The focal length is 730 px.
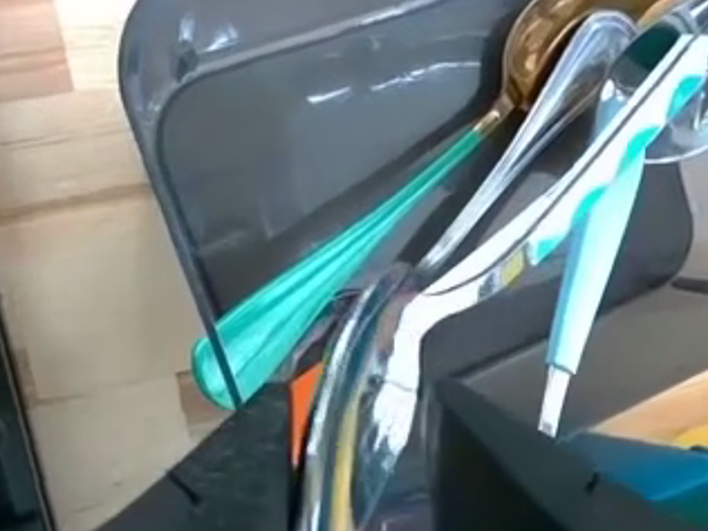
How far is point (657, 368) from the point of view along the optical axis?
279 mm

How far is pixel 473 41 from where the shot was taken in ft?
0.808

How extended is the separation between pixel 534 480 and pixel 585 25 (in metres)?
0.184

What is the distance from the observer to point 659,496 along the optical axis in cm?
20.8

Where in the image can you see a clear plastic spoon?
(359, 431)

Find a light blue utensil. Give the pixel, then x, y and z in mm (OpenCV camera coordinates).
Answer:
(590, 256), at (59, -2, 188)

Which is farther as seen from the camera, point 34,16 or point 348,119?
point 348,119

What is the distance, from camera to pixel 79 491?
0.705ft

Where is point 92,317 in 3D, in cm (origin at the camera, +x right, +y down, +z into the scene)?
(-7.9, 1.6, 21.4)

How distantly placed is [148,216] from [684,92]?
0.492 ft

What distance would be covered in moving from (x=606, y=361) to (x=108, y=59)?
19.9cm

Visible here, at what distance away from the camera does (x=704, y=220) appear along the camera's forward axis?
0.927ft

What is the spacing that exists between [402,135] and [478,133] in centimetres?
2.7

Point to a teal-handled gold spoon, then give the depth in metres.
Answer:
(346, 258), 0.191 metres

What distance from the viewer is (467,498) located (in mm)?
88

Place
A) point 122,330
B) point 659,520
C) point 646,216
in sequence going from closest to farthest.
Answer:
point 659,520 < point 122,330 < point 646,216

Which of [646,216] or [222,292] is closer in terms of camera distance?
[222,292]

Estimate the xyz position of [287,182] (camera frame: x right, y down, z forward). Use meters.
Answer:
(-0.021, -0.026, 0.230)

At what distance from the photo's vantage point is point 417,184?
20.8cm

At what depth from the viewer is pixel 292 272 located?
0.184 metres
